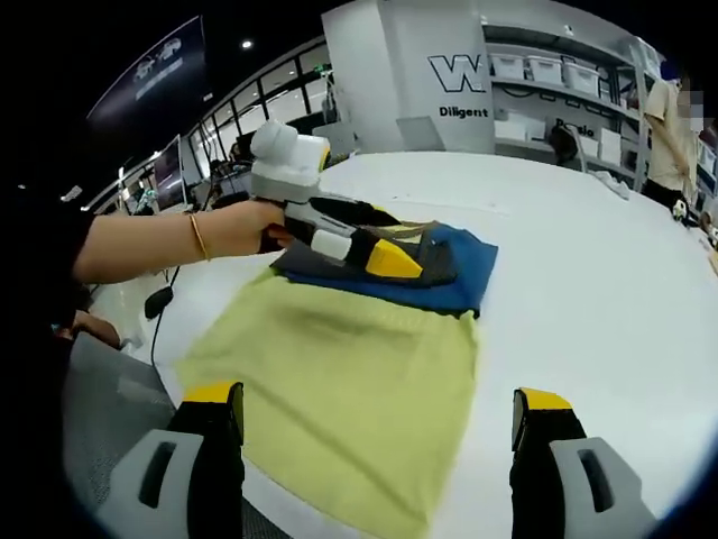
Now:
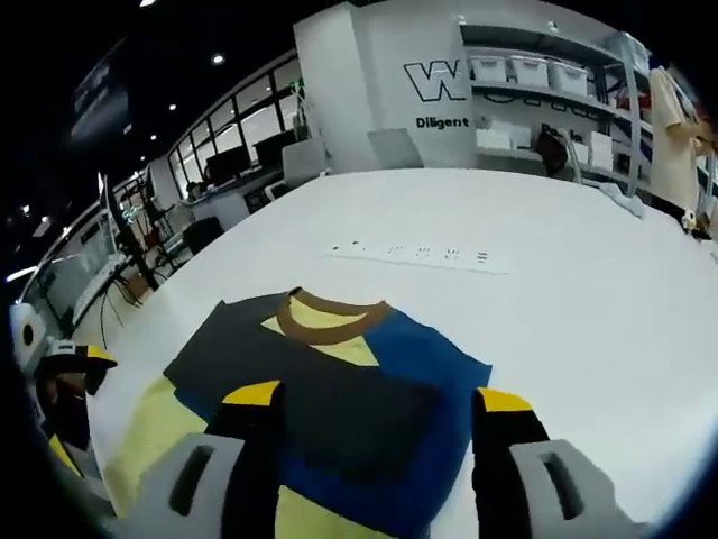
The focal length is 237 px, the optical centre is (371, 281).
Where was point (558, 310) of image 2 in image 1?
[542, 231]
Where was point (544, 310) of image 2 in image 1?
[533, 232]
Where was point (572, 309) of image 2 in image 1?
[551, 231]
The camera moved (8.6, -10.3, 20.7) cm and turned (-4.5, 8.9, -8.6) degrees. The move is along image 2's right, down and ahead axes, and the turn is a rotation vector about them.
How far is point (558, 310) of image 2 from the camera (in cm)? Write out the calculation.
Match in image 1: (542, 231)
Lens distortion: too large to triangulate
Estimated depth ≈ 17.6 cm
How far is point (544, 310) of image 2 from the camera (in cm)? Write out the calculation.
Match in image 1: (533, 232)
Lens distortion: too large to triangulate
Estimated depth ≈ 17.5 cm
